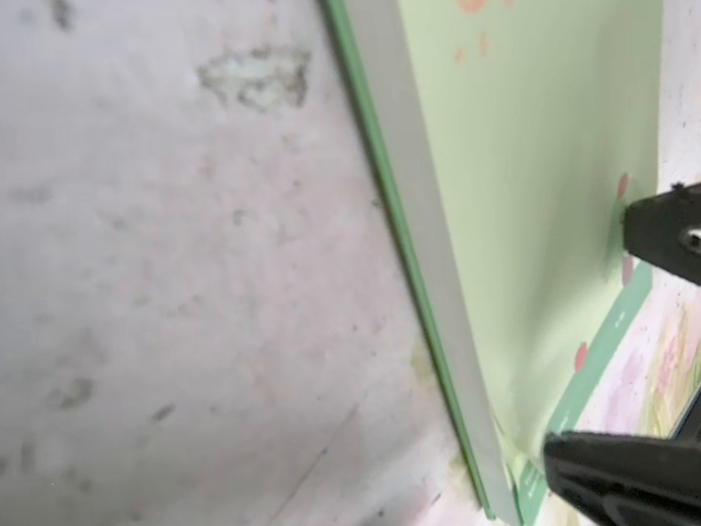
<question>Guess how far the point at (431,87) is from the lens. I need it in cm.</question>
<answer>About 6.8 cm.</answer>
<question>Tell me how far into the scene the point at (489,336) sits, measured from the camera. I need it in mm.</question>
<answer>About 87 mm.</answer>
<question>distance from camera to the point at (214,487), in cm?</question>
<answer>About 6.9 cm.</answer>
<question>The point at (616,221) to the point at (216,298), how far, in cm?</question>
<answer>About 10.4 cm.</answer>
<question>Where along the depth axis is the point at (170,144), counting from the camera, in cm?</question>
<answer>About 5.9 cm.</answer>
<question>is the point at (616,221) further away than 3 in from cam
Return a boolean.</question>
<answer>True</answer>
